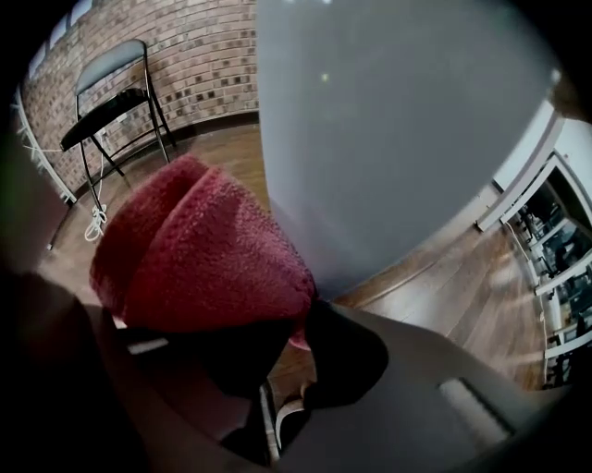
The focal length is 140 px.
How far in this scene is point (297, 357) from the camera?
0.176 metres

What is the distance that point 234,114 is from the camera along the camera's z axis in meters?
0.723

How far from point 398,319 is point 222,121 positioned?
4.192 feet

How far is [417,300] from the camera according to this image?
0.753 ft

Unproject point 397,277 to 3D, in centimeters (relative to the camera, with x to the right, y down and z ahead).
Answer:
(21.2, 9.9, 26.1)

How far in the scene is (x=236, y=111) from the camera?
713 millimetres

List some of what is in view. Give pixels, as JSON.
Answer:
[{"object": "grey leg", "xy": [389, 139]}, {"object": "cloth", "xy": [200, 248]}]

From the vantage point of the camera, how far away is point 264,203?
0.363m

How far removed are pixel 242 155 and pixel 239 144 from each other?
0.146m

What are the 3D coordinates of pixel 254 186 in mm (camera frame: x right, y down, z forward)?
(-136, -140, 403)

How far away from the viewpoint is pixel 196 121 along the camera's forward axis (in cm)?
66.1

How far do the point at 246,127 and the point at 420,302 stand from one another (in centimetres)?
117.7

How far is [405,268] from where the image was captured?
27.4cm

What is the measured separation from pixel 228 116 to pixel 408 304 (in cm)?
126.4

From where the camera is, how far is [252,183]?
0.412 metres
